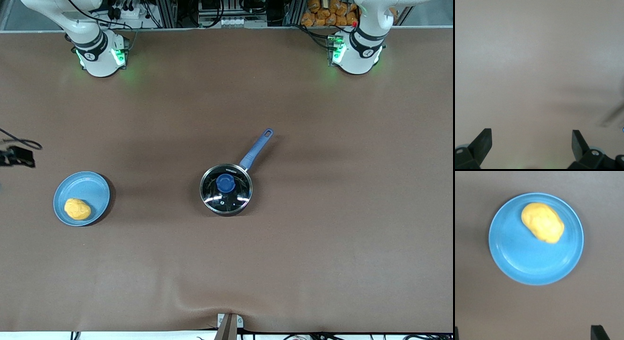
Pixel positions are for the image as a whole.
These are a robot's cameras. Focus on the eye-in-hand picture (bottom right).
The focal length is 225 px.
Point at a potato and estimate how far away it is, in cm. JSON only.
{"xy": [542, 222], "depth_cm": 41.9}
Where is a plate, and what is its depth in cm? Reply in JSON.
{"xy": [532, 262], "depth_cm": 48.9}
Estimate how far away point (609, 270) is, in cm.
49.7
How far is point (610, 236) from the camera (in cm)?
47.5
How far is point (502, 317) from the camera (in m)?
0.537
